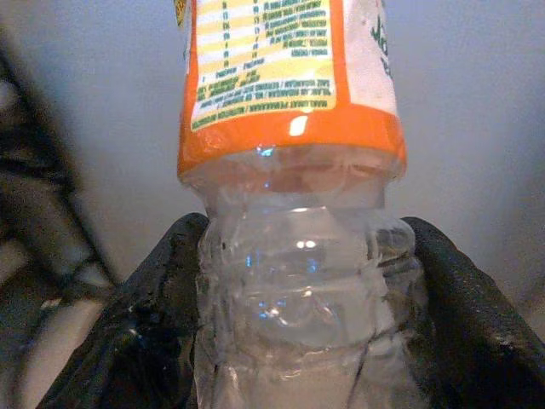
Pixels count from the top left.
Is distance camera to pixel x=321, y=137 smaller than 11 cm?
Yes

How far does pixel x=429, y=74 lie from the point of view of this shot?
32.7 cm

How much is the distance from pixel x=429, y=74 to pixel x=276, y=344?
33.3 cm

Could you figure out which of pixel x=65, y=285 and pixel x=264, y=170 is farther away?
Pixel x=65, y=285

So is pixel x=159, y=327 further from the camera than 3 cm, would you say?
Yes

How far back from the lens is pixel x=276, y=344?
6.9 cm

